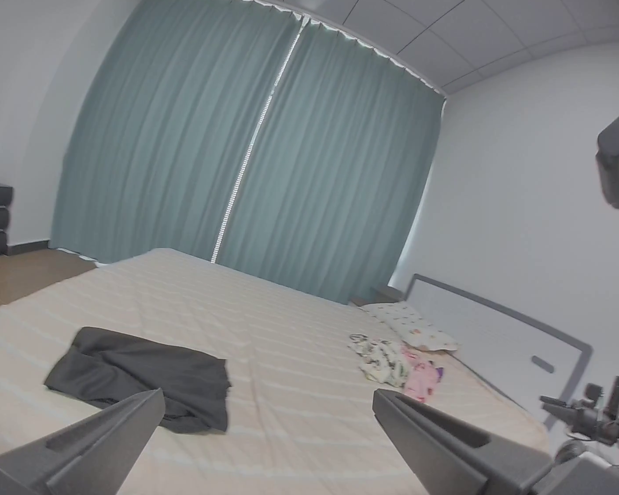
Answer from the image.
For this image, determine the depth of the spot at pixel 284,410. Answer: I'd say 38.7 centimeters.
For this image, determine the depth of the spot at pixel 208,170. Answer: I'd say 173.6 centimeters.
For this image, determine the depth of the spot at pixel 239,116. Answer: I'd say 174.9 centimeters.
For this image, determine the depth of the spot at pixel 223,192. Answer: I'd say 179.1 centimeters.
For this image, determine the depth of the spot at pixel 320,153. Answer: I'd say 197.6 centimeters.
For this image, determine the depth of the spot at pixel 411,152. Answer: I'd say 223.4 centimeters.
